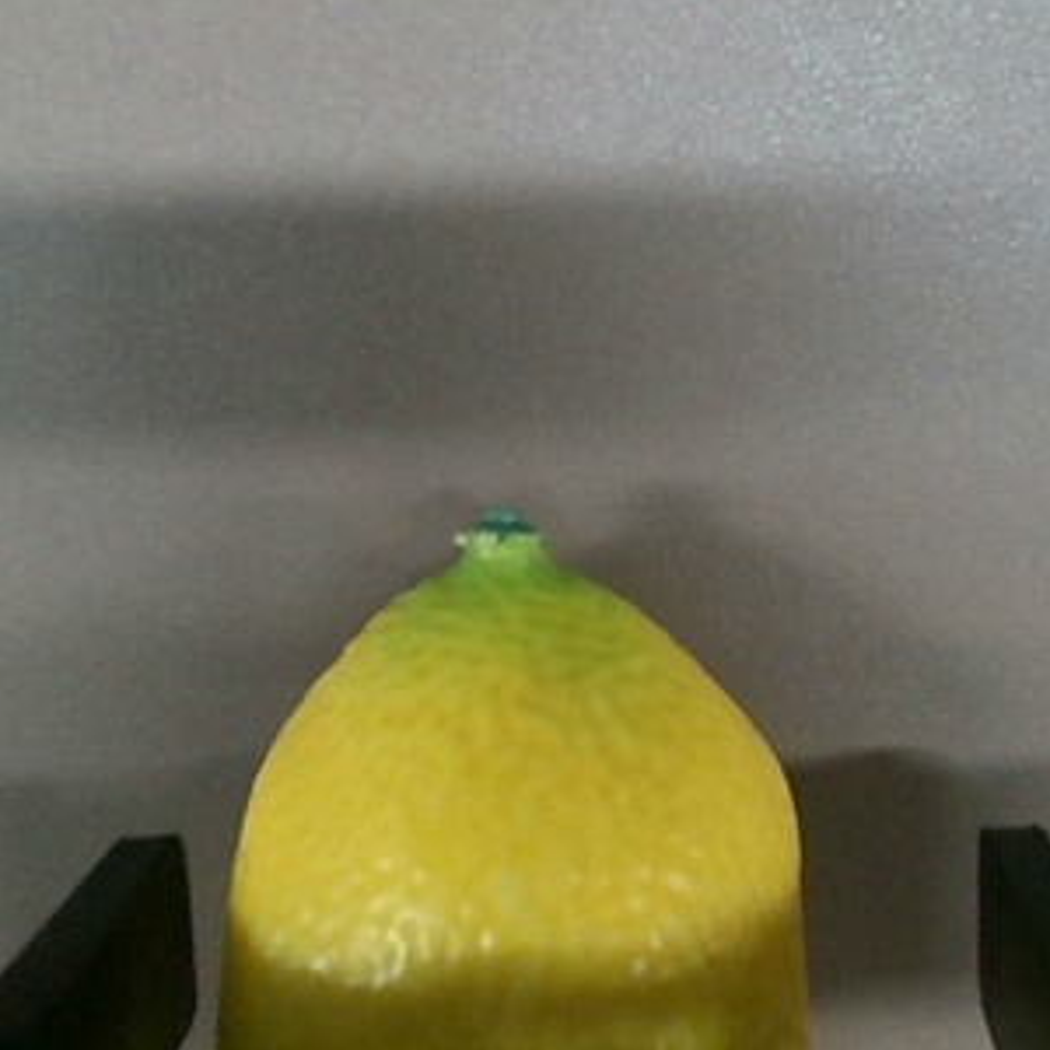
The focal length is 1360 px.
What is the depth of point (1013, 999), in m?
0.134
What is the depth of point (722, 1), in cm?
15.6
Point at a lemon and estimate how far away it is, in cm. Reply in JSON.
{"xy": [516, 974], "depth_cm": 11.3}
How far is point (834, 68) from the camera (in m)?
0.157
